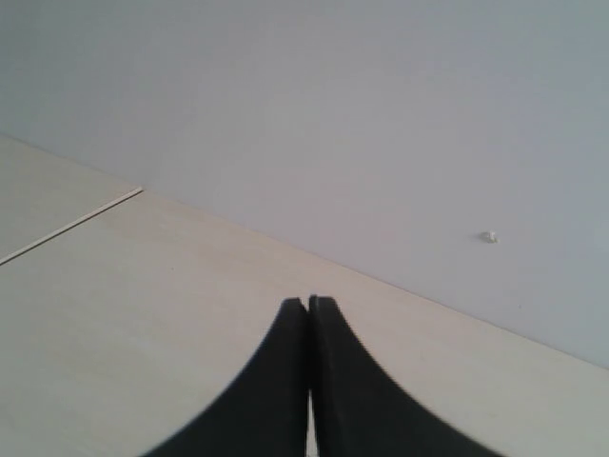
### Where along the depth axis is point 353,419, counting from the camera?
0.067 m

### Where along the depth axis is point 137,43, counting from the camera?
0.669 m

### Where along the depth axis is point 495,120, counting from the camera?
0.577 m

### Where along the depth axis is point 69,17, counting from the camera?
0.682 m

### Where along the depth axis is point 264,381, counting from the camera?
0.079 m

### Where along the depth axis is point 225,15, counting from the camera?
0.616 m

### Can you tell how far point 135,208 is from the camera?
0.721 m

